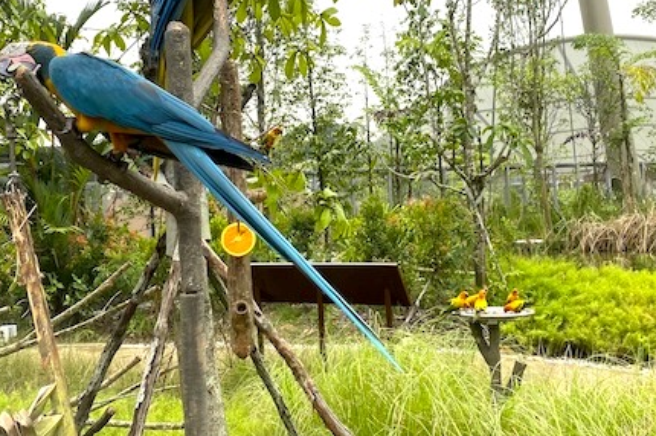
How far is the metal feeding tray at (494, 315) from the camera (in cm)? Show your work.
Endpoints: (454, 314), (534, 308)
Real size ≈ 38.3 cm
Size in pixels = √((534 - 454)² + (314 - 308)²) = 80 px
Focal length ≈ 750 px
Depth = focal length · real size / size in pixels = 750 · 38.3 / 80 = 359.1 cm
